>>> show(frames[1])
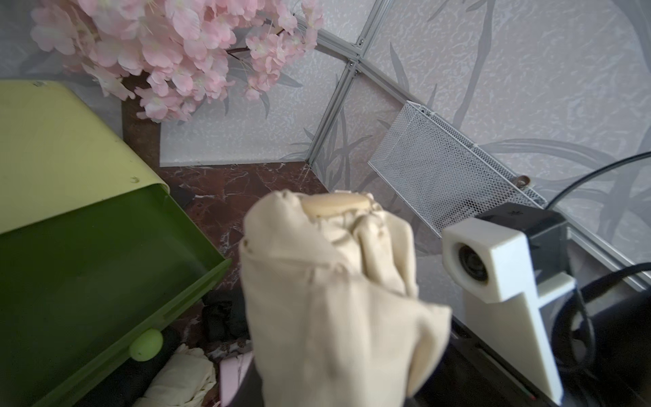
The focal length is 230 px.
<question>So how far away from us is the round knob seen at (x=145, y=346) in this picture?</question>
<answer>about 200 mm</answer>
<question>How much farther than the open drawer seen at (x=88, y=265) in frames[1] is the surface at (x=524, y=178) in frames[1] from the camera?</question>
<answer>about 237 mm</answer>
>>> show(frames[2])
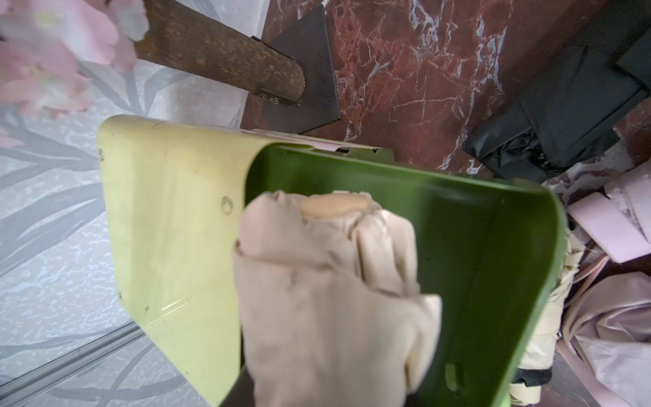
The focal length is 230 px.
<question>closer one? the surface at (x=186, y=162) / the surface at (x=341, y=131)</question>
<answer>the surface at (x=186, y=162)</answer>
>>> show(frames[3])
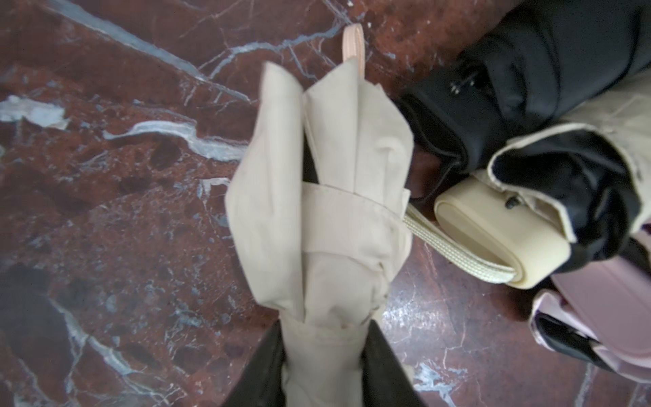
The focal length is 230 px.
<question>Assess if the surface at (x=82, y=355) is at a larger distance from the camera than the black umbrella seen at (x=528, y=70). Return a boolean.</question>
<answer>true</answer>
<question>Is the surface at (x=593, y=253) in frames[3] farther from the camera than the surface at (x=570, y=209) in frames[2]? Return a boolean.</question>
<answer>false</answer>
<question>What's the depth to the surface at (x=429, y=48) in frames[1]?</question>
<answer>about 601 mm</answer>
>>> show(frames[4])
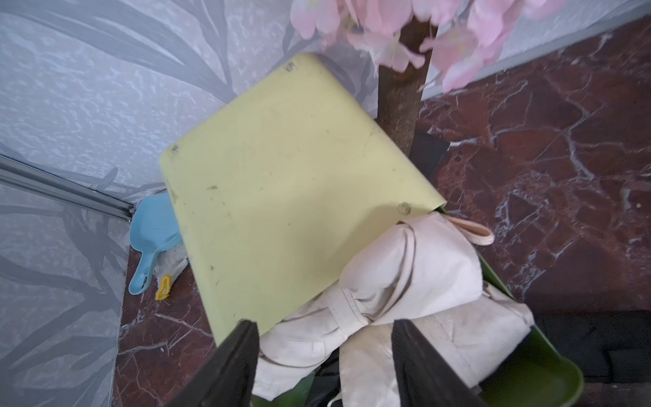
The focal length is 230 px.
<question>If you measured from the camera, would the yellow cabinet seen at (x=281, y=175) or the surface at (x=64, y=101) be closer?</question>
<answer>the yellow cabinet seen at (x=281, y=175)</answer>
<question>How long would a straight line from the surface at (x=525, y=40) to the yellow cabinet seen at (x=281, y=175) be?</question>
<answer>about 555 mm</answer>
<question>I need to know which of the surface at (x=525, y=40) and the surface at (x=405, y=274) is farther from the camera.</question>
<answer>the surface at (x=525, y=40)</answer>
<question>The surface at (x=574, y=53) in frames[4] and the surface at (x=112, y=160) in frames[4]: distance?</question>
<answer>about 881 mm</answer>
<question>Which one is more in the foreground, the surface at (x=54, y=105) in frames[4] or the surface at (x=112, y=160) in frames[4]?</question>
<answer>the surface at (x=54, y=105) in frames[4]</answer>
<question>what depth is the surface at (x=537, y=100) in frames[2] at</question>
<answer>about 174 mm</answer>
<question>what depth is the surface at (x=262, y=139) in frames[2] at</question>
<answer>about 119 mm</answer>
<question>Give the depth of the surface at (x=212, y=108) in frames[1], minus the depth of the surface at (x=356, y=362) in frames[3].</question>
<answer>511 mm</answer>
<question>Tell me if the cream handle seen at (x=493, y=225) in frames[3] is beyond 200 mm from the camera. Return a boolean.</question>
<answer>false</answer>
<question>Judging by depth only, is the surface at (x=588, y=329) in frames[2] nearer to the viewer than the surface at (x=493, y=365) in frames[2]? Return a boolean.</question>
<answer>false</answer>
